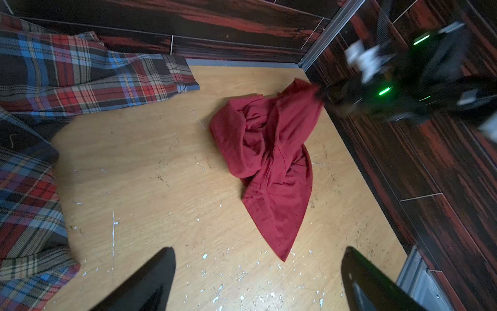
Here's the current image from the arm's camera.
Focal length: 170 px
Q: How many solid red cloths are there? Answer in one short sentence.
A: There is one solid red cloth.
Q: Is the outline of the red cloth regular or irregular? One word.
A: Irregular
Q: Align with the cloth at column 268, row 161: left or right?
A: Right.
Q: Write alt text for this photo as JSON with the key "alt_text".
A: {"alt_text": "A crumpled red cloth on a light wooden surface, with plaid fabric to the left and dark wood planks around it."}
